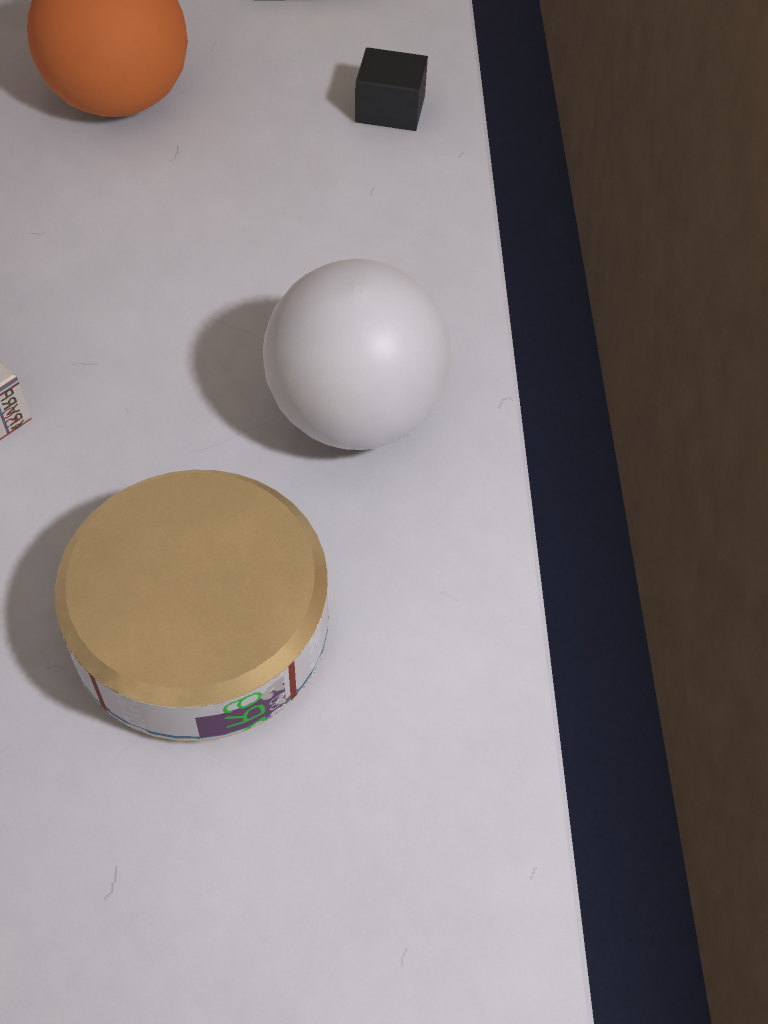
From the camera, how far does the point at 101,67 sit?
0.500 meters

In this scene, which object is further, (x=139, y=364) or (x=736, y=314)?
(x=736, y=314)

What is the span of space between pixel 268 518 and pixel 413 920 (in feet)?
0.429

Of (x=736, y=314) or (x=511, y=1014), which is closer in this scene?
(x=511, y=1014)

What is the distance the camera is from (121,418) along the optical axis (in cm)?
45.2

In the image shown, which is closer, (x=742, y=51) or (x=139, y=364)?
(x=139, y=364)

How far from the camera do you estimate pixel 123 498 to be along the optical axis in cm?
39.1

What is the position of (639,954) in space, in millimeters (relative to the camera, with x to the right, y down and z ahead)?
(242, 420, 1151)

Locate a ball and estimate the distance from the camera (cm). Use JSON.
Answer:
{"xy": [357, 354], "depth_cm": 39.6}

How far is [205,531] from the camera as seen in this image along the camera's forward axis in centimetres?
38.6

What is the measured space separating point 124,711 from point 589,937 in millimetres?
902

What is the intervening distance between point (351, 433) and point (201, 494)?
5.6cm

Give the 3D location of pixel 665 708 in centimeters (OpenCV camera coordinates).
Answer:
(29.3, 20.4, 126.2)

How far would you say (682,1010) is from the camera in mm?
1125

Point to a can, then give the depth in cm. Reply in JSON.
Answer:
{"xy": [194, 604], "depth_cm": 37.1}

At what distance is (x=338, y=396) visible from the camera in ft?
1.316

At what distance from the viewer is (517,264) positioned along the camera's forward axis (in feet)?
5.362

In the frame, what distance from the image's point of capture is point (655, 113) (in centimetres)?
127.3

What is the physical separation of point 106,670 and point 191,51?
1.105 feet
